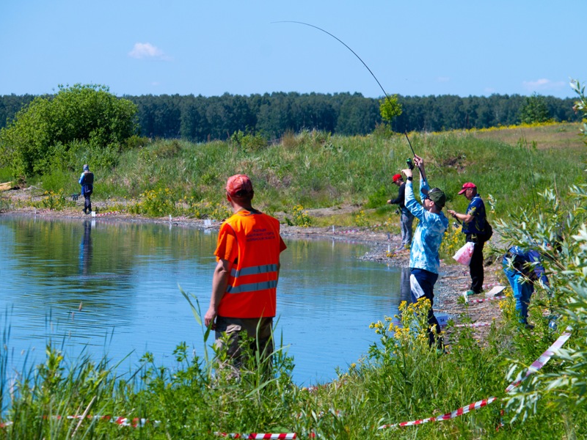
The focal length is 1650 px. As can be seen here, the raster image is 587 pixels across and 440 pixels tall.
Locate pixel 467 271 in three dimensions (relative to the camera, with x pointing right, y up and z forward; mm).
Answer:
(3528, -1052, 33476)

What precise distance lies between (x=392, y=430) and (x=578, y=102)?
272 cm

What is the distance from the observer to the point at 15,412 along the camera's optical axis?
27.7ft

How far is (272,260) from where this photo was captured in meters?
12.0

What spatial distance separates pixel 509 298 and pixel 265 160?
50008mm

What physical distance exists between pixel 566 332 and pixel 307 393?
1.75 m

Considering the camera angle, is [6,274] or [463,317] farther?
[6,274]

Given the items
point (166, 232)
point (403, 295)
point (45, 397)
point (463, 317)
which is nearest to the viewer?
point (45, 397)

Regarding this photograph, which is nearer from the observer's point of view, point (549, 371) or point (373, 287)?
point (549, 371)

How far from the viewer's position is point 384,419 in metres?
10.9

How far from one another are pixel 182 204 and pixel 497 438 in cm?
5372

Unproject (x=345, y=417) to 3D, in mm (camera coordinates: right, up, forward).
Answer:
(322, -1212, 10099)

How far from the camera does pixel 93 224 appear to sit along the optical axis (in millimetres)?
54050

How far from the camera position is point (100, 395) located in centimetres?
992

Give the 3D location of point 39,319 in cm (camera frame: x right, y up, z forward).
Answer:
(-316, -124, 2053)

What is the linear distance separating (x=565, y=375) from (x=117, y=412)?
3.45 m

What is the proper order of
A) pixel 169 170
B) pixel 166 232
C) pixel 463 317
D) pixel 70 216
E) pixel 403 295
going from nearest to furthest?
pixel 463 317, pixel 403 295, pixel 166 232, pixel 70 216, pixel 169 170

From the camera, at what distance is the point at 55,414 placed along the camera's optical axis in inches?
348

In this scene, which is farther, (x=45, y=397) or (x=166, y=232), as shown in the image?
(x=166, y=232)

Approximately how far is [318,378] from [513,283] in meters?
3.75

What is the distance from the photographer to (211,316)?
11.8 metres

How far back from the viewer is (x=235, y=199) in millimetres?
12059

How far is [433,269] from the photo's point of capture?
16710 millimetres
